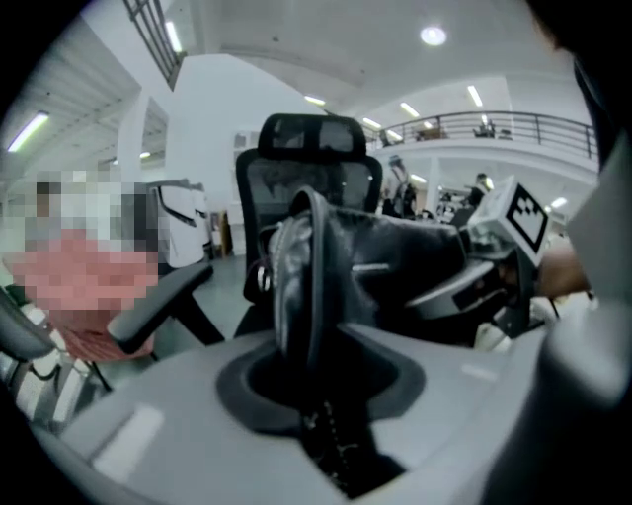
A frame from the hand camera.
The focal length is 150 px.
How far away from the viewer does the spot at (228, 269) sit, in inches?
62.3
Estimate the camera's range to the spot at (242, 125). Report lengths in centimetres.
171.7
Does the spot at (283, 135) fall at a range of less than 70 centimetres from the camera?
yes
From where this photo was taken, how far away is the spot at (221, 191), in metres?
1.869
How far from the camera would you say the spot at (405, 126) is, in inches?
145.3
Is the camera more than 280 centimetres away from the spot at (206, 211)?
no
